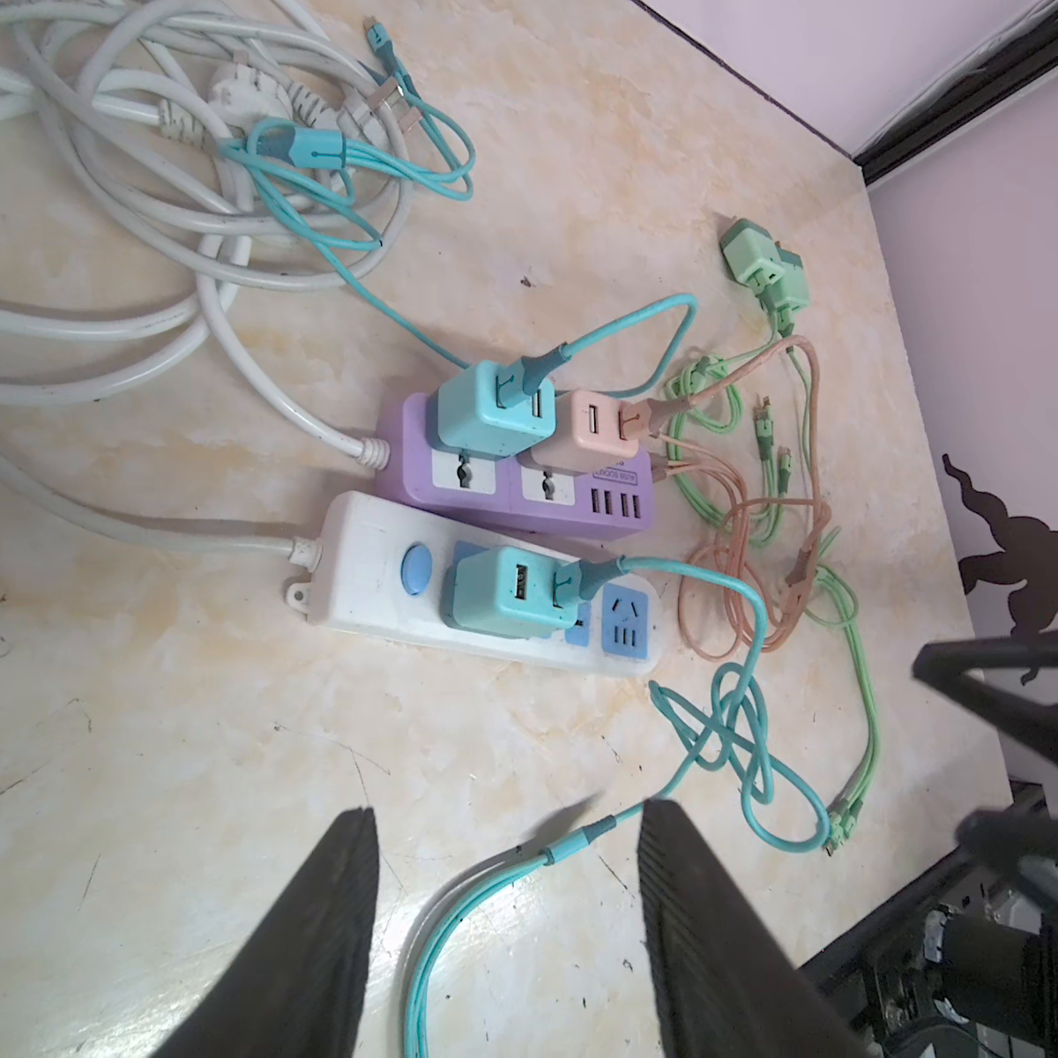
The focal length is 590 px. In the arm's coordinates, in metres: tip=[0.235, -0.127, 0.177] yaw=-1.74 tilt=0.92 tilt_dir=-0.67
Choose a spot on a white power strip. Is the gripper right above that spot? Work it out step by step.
White power strip: pixel (362, 566)
Spot straight below the gripper: (264, 764)
Error right in the image ≈ 0.024 m
Error up in the image ≈ 0.070 m
Image right, in the arm's axes = (cos(yaw), sin(yaw)) = (cos(-1.74), sin(-1.74)) = (-0.168, -0.986)
Image up, in the arm's axes = (-sin(yaw), cos(yaw)) = (0.986, -0.168)
Move = error right × image right + error up × image up = 0.024 × (-0.168, -0.986) + 0.070 × (0.986, -0.168) = (0.065, -0.035) m
Target = tip + move = (0.235, -0.127) + (0.065, -0.035) = (0.300, -0.162) m
Length of the move = √(0.065² + (-0.035)²) = 0.074 m
Lined up (within 0.02 m)? 0.074 ≥ 0.02, so no
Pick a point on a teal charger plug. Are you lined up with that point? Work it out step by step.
Teal charger plug: pixel (497, 598)
Spot straight below the gripper: (264, 764)
Error right in the image ≈ 0.060 m
Error up in the image ≈ 0.056 m
Image right, in the arm's axes = (cos(yaw), sin(yaw)) = (cos(-1.74), sin(-1.74)) = (-0.168, -0.986)
Image up, in the arm's axes = (-sin(yaw), cos(yaw)) = (0.986, -0.168)
Move = error right × image right + error up × image up = 0.060 × (-0.168, -0.986) + 0.056 × (0.986, -0.168) = (0.045, -0.069) m
Target = tip + move = (0.235, -0.127) + (0.045, -0.069) = (0.280, -0.196) m
Length of the move = √(0.045² + (-0.069)²) = 0.082 m
Lined up (within 0.02 m)? 0.082 ≥ 0.02, so no
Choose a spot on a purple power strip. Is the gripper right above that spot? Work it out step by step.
Purple power strip: pixel (564, 515)
Spot straight below the gripper: (264, 764)
Error right in the image ≈ 0.128 m
Error up in the image ≈ 0.107 m
Image right, in the arm's axes = (cos(yaw), sin(yaw)) = (cos(-1.74), sin(-1.74)) = (-0.168, -0.986)
Image up, in the arm's axes = (-sin(yaw), cos(yaw)) = (0.986, -0.168)
Move = error right × image right + error up × image up = 0.128 × (-0.168, -0.986) + 0.107 × (0.986, -0.168) = (0.084, -0.144) m
Target = tip + move = (0.235, -0.127) + (0.084, -0.144) = (0.319, -0.271) m
Length of the move = √(0.084² + (-0.144)²) = 0.167 m
Lined up (within 0.02 m)? 0.167 ≥ 0.02, so no
